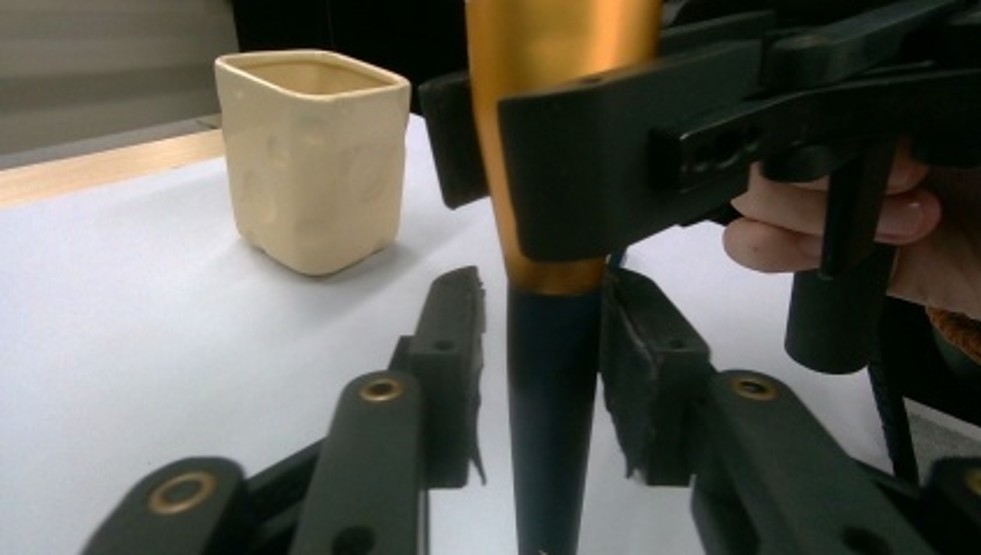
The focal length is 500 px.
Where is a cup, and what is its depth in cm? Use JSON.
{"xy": [315, 107], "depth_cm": 23.7}
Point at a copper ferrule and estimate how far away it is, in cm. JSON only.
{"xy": [542, 40], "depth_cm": 7.3}
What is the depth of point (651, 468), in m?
0.078
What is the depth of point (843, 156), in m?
0.080
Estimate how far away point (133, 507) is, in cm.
5.4
